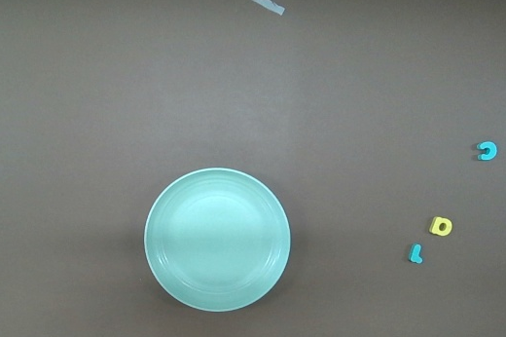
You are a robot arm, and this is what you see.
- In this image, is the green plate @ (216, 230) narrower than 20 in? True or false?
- True
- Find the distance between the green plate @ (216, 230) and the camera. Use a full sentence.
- The range from the camera to the green plate @ (216, 230) is 20.8 in.
